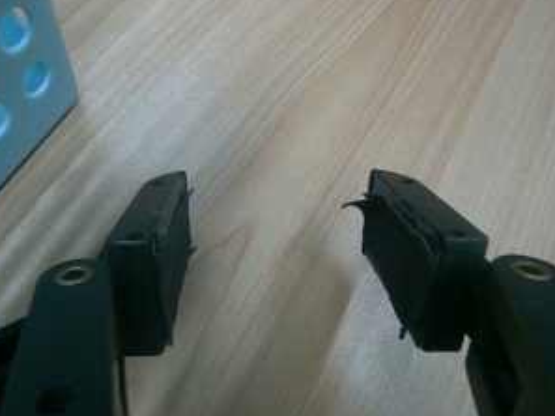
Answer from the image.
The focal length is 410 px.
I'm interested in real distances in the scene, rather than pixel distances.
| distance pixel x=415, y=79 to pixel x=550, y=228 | 66mm |
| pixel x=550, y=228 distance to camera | 132mm |
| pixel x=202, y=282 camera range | 107mm |
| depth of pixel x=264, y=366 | 101mm |
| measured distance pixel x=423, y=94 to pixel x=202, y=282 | 101mm |
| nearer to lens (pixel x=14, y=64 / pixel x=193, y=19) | Pixel x=14, y=64 |
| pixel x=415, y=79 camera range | 148mm |
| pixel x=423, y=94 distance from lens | 146mm |
